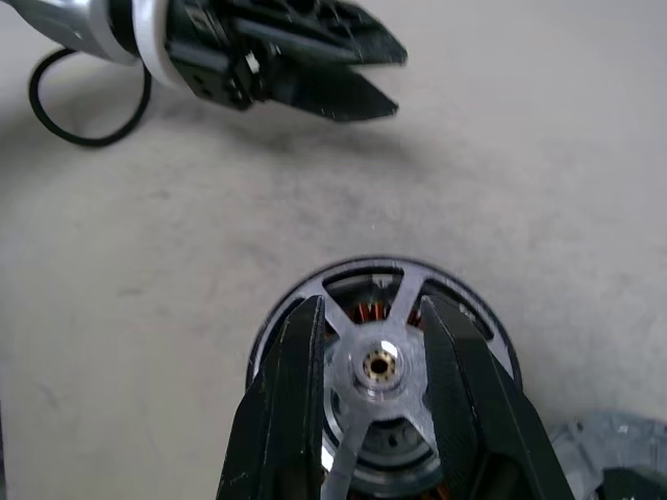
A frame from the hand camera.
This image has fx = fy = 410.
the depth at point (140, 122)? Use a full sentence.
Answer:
Seen from the camera, point (140, 122) lies at a depth of 24.7 cm.
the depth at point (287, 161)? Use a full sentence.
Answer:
Seen from the camera, point (287, 161) lies at a depth of 22.2 cm.
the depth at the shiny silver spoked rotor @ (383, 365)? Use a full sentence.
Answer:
Seen from the camera, the shiny silver spoked rotor @ (383, 365) lies at a depth of 10.0 cm.
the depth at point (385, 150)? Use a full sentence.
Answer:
Seen from the camera, point (385, 150) lies at a depth of 22.3 cm.
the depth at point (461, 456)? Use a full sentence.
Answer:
Seen from the camera, point (461, 456) lies at a depth of 6.7 cm.
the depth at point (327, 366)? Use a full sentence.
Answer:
Seen from the camera, point (327, 366) lies at a depth of 10.2 cm.
